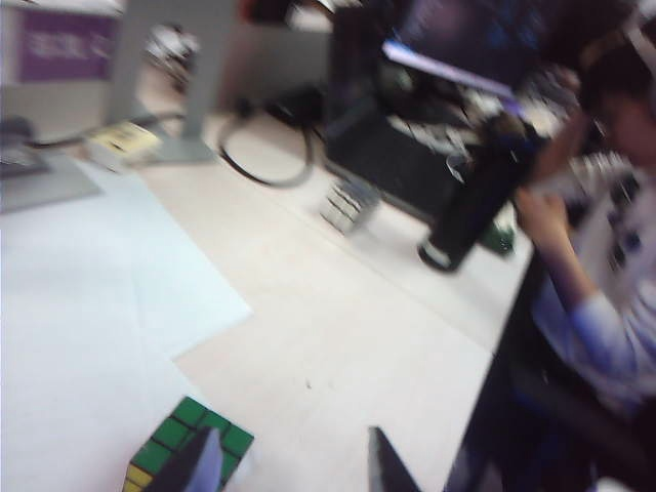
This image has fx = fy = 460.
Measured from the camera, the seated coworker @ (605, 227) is 98.3cm away.
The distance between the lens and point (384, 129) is 109.4cm.
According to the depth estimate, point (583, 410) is 79.3cm from the camera.
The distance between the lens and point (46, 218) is 48.6cm.
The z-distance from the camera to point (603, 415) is 80.0cm.
